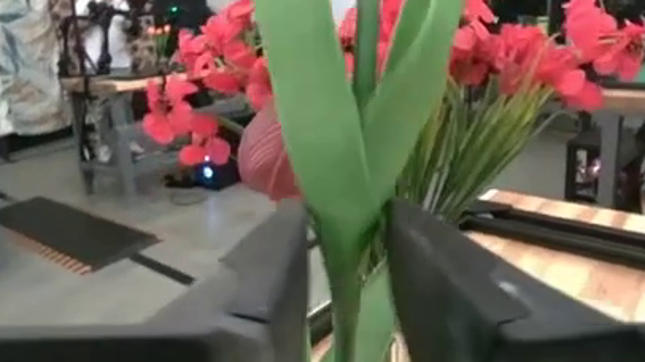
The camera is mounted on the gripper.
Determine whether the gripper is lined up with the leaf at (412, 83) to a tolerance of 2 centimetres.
Nope
